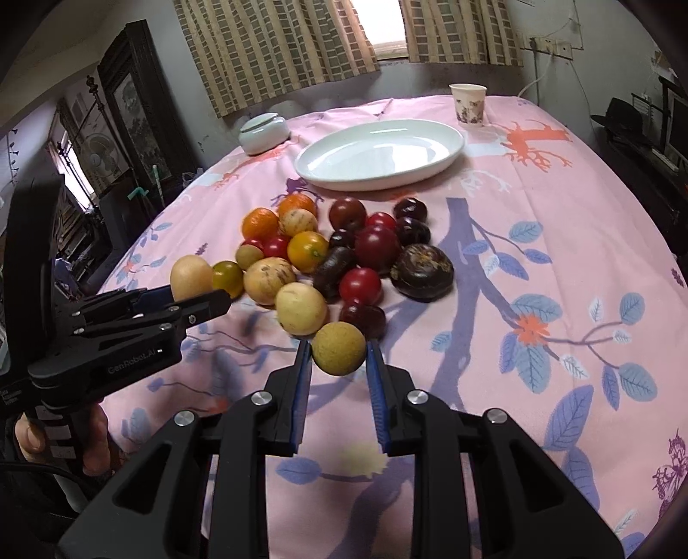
Depth reading at the small yellow fruit located at 338,342?
(A) 4.2 in (B) 2.5 in
Answer: (A)
Would you say the small yellow fruit located at 338,342 is wider than 2.1 in?
(A) Yes (B) No
Answer: (B)
